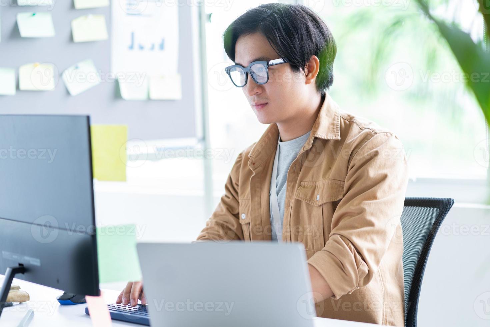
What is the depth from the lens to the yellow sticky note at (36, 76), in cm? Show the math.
Edge pixels: (18, 76), (54, 76)
Actual size across the view ≈ 8.8 cm
Size in the image = 54 - 18 = 36 px
Focal length ≈ 1780 px
Distance from the camera = focal length × actual size / size in the image = 1780 × 8.8 / 36 = 435.1 cm
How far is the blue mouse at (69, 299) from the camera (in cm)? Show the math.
Edge pixels: (57, 299), (85, 299)
Actual size across the view ≈ 6.3 cm
Size in the image = 85 - 57 = 28 px
Distance from the camera = focal length × actual size / size in the image = 1780 × 6.3 / 28 = 400.5 cm
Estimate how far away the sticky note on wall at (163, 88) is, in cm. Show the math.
Edge pixels: (148, 86), (181, 86)
Actual size across the view ≈ 8.3 cm
Size in the image = 181 - 148 = 33 px
Distance from the camera = focal length × actual size / size in the image = 1780 × 8.3 / 33 = 447.7 cm
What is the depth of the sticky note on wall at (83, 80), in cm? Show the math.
Edge pixels: (64, 85), (96, 69)
Actual size across the view ≈ 8.8 cm
Size in the image = √((96 - 64)² + (85 - 69)²) = 36 px
Distance from the camera = focal length × actual size / size in the image = 1780 × 8.8 / 36 = 435.1 cm
